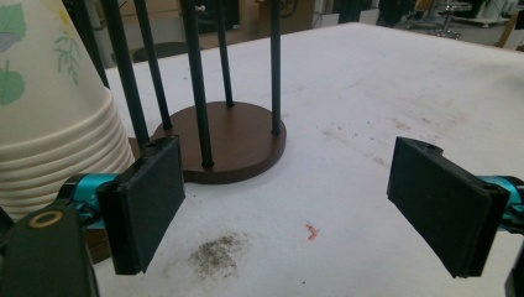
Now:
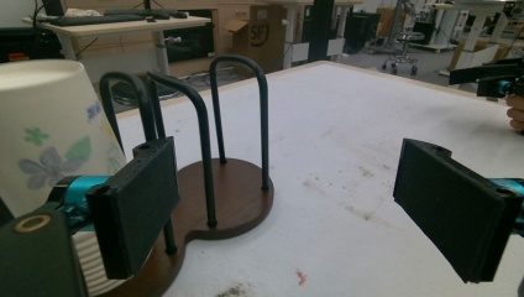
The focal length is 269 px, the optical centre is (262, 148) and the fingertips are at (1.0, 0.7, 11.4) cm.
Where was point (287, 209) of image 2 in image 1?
[301, 157]
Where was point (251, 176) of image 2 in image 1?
[261, 120]
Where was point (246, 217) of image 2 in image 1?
[250, 160]
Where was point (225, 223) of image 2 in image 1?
[224, 165]
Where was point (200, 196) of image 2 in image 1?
[199, 136]
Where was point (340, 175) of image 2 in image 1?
[368, 126]
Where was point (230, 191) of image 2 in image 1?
[235, 133]
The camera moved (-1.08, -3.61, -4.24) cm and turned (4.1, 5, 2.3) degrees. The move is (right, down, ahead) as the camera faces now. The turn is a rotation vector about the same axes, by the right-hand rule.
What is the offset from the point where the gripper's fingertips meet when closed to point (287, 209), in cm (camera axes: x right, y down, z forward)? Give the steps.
In image 1: (301, 157)
Lens distortion: small
Corrected for the turn = (301, 157) rotated by (-4.1, -5, -2.3) degrees = (278, 175)
Parallax in y = 175 - 209 = -34 px
Pixels from centre = 175 - 148 = 27 px
Depth = (focal length * move down - pixels from centre * move ahead) / parallax = (269 * (-3.61) - 27 * (-4.24)) / (-34) = (-971.09 - (-114.48)) / (-34) = -856.61 / (-34) = 25.2 cm
Right of the camera = (x - centre x) * depth / focal length = (287 - 262) * 25.2 / 269 = 2.3 cm
Down from the camera = (y - centre y) * depth / focal length = (209 - 148) * 25.2 / 269 = 5.7 cm
From the fingertips = (right, down, depth) - fingertips = (2.3, 5.7, 25.2) - (1.0, 0.7, 11.4) = (1.3, 5.0, 13.8) cm
Between the fingers? no
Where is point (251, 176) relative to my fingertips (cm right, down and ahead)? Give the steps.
In image 1: (261, 120)
Lens distortion: small
Corrected for the turn = (261, 120) rotated by (-4.1, -5, -2.3) degrees = (237, 140)
Parallax in y = 140 - 176 = -36 px
Pixels from centre = 140 - 148 = -8 px
Depth = (focal length * move down - pixels from centre * move ahead) / parallax = (269 * (-3.61) - (-8) * (-4.24)) / (-36) = (-971.09 - 33.92) / (-36) = -1005.01 / (-36) = 27.9 cm
Right of the camera = (x - centre x) * depth / focal length = (251 - 262) * 27.9 / 269 = -1.1 cm
Down from the camera = (y - centre y) * depth / focal length = (176 - 148) * 27.9 / 269 = 2.9 cm
From the fingertips = (right, down, depth) - fingertips = (-1.1, 2.9, 27.9) - (1.0, 0.7, 11.4) = (-2.1, 2.2, 16.5) cm
Between the fingers? no
